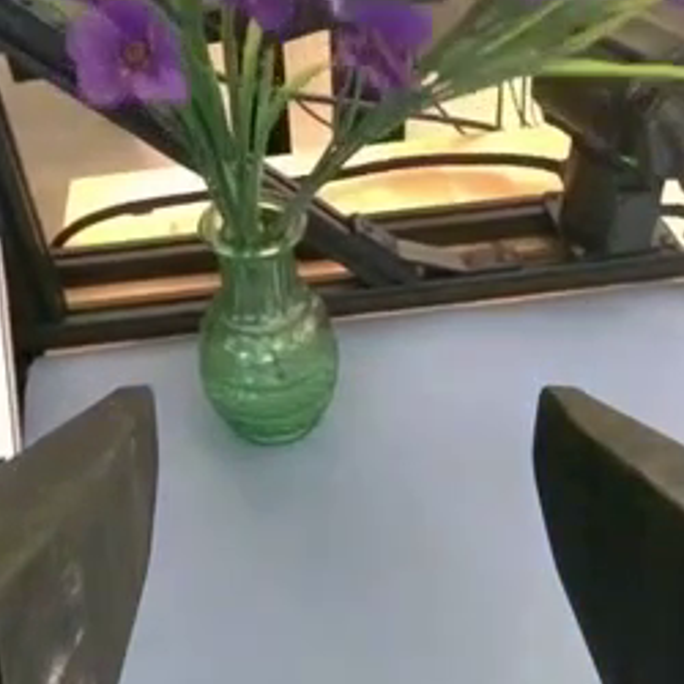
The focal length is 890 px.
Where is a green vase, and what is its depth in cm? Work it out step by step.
Position in the image: (266, 346)
Opposite edges: (203, 326), (329, 326)
Apparent span = 329 − 203 = 126 px
Actual span ≈ 6.3 cm
Distance = focal length × actual span ÷ apparent span = 890 × 6.3 ÷ 126 = 44.5 cm
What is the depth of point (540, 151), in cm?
62.0
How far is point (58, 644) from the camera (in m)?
0.069
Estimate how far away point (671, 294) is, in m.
0.526
